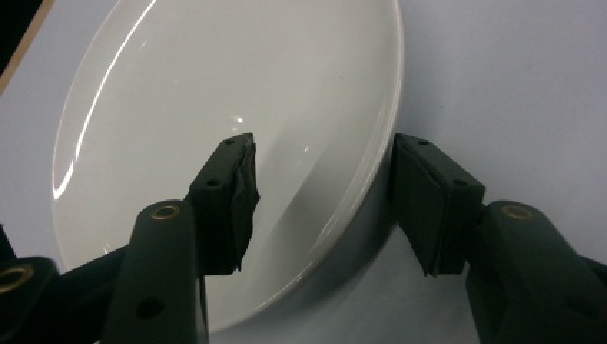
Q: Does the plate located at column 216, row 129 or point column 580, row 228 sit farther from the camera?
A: The plate located at column 216, row 129.
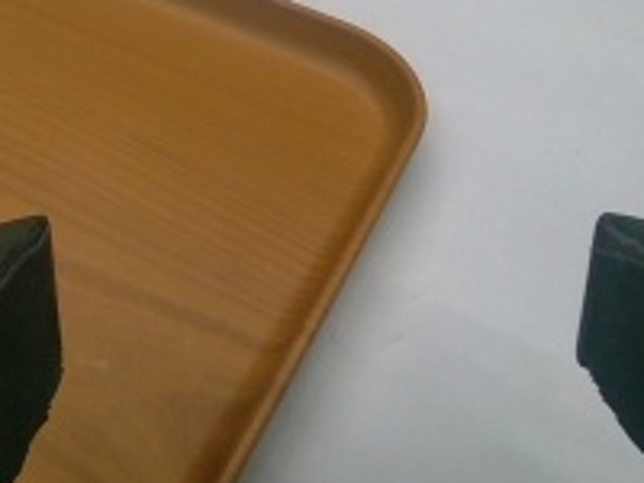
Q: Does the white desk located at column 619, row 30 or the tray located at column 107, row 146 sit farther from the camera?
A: The white desk.
